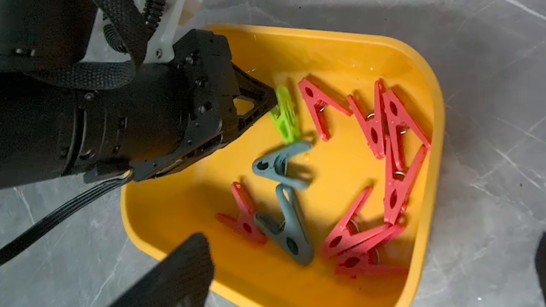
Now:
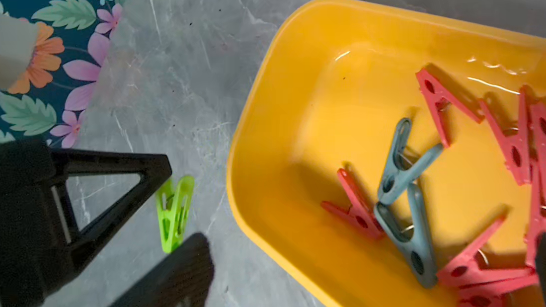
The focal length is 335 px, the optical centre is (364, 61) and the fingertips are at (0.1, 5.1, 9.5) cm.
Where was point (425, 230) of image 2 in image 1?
[297, 217]
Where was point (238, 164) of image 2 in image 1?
[136, 192]
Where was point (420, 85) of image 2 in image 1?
[302, 92]
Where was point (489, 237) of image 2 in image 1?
[360, 207]
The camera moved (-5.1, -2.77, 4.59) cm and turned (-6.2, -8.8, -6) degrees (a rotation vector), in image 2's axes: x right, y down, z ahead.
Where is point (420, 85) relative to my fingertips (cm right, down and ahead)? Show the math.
Match in image 1: (302, 92)
Lens distortion: small
With the camera's turn undone = (302, 92) rotated by (6.2, 8.8, 6) degrees = (353, 52)
Disparity in x = 353 − 420 = -67 px
Pixels from centre = 353 − 364 = -11 px
Depth = (focal length × move right − pixels from centre × move ahead) ÷ disparity = (335 × (-5.1) − (-11) × 4.59) ÷ (-67) = (-1708.5 − (-50.49)) ÷ (-67) = -1658.01 ÷ (-67) = 24.7 cm
Right of the camera = (x − centre x) × depth ÷ focal length = (420 − 364) × 24.7 ÷ 335 = 4.1 cm
Down from the camera = (y − centre y) × depth ÷ focal length = (85 − 61) × 24.7 ÷ 335 = 1.8 cm
From the fingertips = (right, down, depth) − fingertips = (4.1, 1.8, 24.7) − (0.1, 5.1, 9.5) = (4.0, -3.3, 15.2) cm
Between the fingers? no
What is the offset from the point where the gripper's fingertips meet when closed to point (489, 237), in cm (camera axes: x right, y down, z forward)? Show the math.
Match in image 1: (360, 207)
Lens distortion: small
With the camera's turn undone = (360, 207) rotated by (6.2, 8.8, 6) degrees = (398, 168)
Disparity in x = 398 − 489 = -91 px
Pixels from centre = 398 − 364 = 34 px
Depth = (focal length × move right − pixels from centre × move ahead) ÷ disparity = (335 × (-5.1) − 34 × 4.59) ÷ (-91) = (-1708.5 − 156.06) ÷ (-91) = -1864.56 ÷ (-91) = 20.5 cm
Right of the camera ≈ 7.6 cm
Down from the camera ≈ 10.1 cm
From the fingertips = (right, down, depth) − fingertips = (7.6, 10.1, 20.5) − (0.1, 5.1, 9.5) = (7.5, 5.0, 11.0) cm
Between the fingers? no
